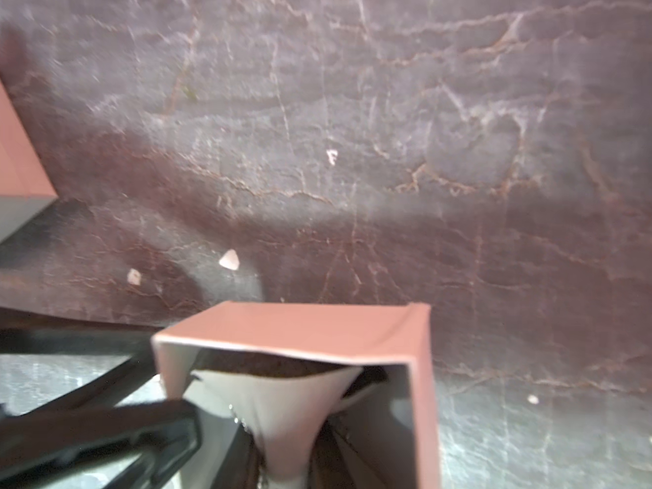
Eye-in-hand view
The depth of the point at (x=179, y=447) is 89 millimetres.
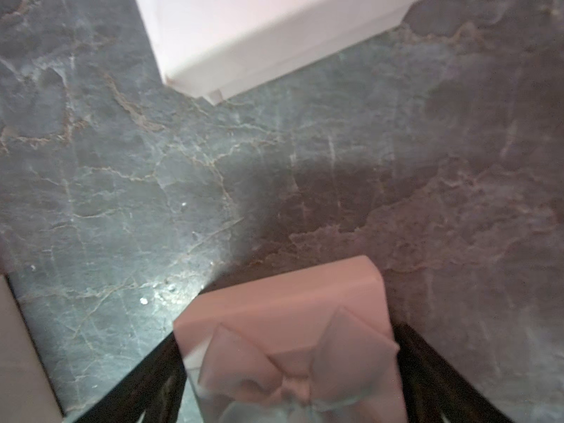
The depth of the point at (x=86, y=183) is 103 millimetres.
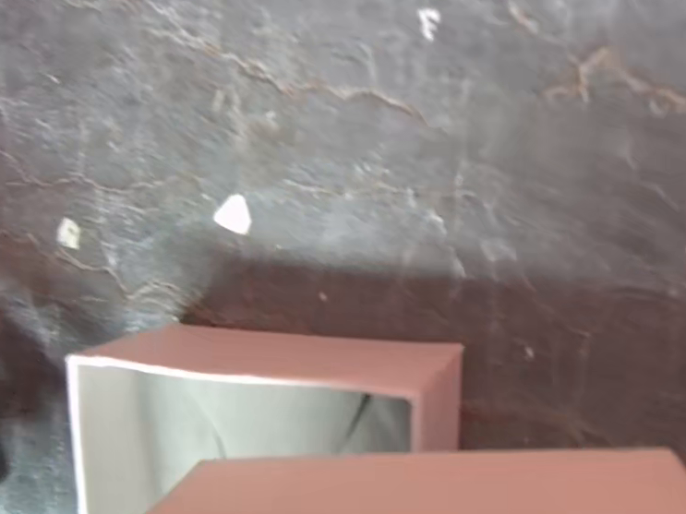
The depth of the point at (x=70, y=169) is 166 millimetres.
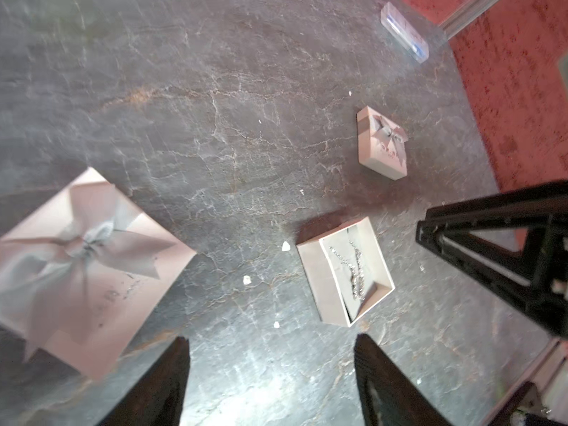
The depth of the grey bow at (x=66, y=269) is 107 millimetres.
